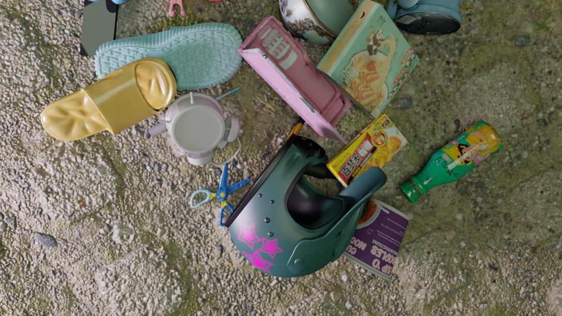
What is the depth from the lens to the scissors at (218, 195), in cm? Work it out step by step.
Edges: (249, 178), (220, 226)
Actual size across the line of sight ≈ 10.9 cm
Size in the image = √((249 - 220)² + (226 - 178)²) = 56 px
Focal length ≈ 470 px
Depth = focal length · actual size / size in the image = 470 · 10.9 / 56 = 91.5 cm
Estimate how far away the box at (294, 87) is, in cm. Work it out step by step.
Edges: (248, 35), (346, 142)
Actual size across the line of sight ≈ 25.1 cm
Size in the image = √((346 - 248)² + (142 - 35)²) = 145 px
Depth = focal length · actual size / size in the image = 470 · 25.1 / 145 = 81.4 cm
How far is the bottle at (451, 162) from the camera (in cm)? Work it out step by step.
Edges: (404, 195), (495, 130)
Actual size across the line of sight ≈ 21.8 cm
Size in the image = √((495 - 404)² + (195 - 130)²) = 112 px
Depth = focal length · actual size / size in the image = 470 · 21.8 / 112 = 91.5 cm
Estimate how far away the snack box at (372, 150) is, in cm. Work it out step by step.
Edges: (338, 180), (396, 127)
Actual size across the line of sight ≈ 15.2 cm
Size in the image = √((396 - 338)² + (180 - 127)²) = 79 px
Depth = focal length · actual size / size in the image = 470 · 15.2 / 79 = 90.4 cm
